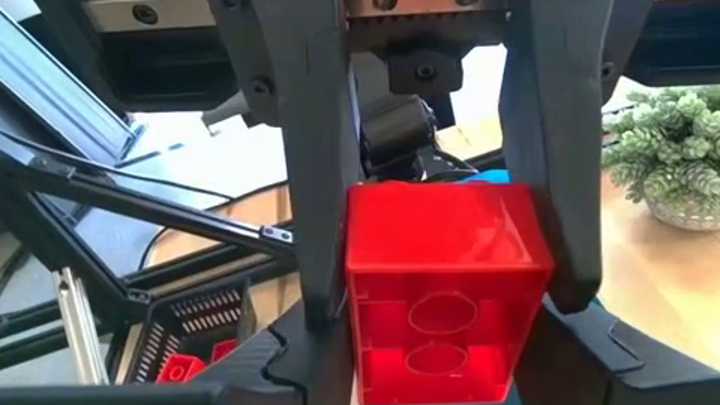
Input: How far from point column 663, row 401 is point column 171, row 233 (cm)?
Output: approx 73.8cm
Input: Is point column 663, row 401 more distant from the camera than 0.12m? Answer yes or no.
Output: No.
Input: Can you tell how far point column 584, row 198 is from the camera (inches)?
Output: 3.0in from the camera.
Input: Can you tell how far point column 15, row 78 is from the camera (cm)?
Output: Its depth is about 256.2cm.
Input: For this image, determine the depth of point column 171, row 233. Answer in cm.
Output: About 72.1cm from the camera.
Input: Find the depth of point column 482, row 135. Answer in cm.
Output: About 67.5cm from the camera.
